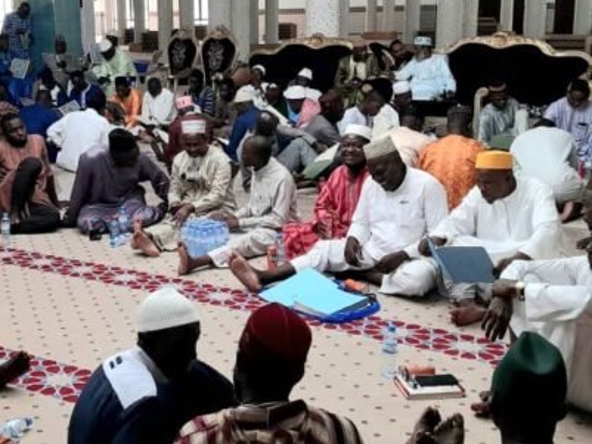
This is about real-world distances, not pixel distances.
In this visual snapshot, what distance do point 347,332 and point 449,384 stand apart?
804 mm

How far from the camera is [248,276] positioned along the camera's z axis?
5.18 metres

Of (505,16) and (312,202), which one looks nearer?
(312,202)

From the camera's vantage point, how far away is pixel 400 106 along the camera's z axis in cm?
973

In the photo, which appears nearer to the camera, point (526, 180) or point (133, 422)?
point (133, 422)

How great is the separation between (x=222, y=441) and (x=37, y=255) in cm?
445

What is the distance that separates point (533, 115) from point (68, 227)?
4.70 metres

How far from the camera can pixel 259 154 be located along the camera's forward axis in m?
5.99

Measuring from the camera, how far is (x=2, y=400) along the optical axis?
3709mm

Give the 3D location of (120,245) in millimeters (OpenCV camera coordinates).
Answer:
(-1189, 160, 6280)

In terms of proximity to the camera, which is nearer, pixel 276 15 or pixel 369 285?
pixel 369 285

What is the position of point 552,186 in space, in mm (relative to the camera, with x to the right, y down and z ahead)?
(1824, -253, 6902)

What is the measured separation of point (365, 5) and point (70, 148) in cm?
1604

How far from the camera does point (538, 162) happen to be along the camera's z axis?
273 inches

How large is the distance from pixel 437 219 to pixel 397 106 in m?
4.65

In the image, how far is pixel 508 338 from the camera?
4.50 metres

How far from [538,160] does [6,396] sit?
4466 millimetres

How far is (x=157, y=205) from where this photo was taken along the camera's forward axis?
23.0 feet

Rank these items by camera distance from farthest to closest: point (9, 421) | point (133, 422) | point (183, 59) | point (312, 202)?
point (183, 59) > point (312, 202) > point (9, 421) > point (133, 422)

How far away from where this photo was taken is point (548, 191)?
16.2ft

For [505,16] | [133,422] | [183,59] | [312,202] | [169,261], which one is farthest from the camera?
[505,16]

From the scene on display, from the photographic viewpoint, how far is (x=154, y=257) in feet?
19.5

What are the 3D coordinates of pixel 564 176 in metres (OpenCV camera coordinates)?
(1.91, -0.33, 6.91)
